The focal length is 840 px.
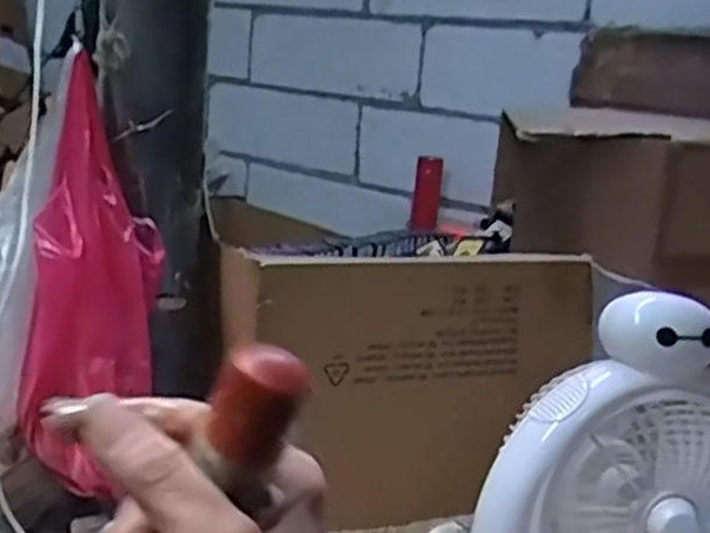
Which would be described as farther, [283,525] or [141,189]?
[141,189]

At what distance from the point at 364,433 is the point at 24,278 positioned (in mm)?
428

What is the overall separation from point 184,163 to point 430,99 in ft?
4.317

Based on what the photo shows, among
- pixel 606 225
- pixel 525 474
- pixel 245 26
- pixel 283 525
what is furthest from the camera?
pixel 245 26

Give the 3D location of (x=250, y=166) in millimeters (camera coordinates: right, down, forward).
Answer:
(-296, -281, 2379)

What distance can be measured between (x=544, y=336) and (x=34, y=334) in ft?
1.579

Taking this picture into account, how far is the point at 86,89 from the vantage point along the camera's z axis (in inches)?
25.43

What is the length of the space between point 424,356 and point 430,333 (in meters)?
0.023

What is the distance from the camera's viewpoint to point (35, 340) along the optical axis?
64.2cm

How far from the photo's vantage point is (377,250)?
5.713 feet

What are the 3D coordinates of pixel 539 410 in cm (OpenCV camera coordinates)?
(13.7, 10.7, 61.8)

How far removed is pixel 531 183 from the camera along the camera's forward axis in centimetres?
124.3

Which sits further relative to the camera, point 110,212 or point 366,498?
point 366,498

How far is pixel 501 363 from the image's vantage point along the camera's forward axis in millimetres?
841

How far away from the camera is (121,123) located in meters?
0.670

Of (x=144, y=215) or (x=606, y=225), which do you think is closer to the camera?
(x=144, y=215)

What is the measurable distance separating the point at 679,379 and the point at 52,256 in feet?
1.539

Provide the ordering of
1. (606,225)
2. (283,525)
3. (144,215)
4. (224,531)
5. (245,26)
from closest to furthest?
1. (224,531)
2. (283,525)
3. (144,215)
4. (606,225)
5. (245,26)

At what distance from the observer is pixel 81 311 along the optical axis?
632mm

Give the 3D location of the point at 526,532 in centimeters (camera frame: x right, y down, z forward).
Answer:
(12.4, 19.2, 60.6)

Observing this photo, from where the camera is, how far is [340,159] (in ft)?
7.127

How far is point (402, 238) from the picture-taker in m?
1.834

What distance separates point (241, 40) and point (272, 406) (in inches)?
85.93
